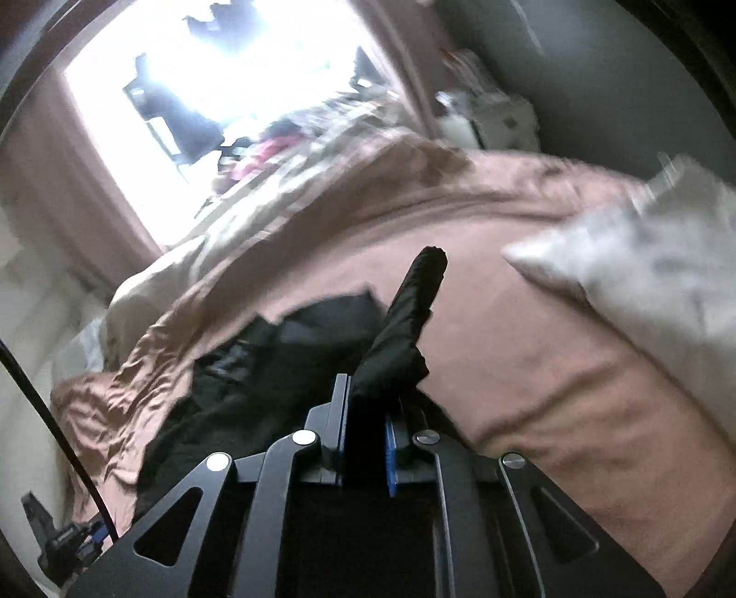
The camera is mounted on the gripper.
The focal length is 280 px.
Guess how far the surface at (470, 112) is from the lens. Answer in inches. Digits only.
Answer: 38.1
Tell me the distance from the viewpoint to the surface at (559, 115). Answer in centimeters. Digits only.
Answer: 83.8
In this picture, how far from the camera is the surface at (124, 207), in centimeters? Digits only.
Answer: 104.7
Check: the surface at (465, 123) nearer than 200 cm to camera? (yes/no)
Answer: yes
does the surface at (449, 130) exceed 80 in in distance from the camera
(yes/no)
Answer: no
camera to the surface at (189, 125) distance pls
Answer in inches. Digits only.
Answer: 51.8
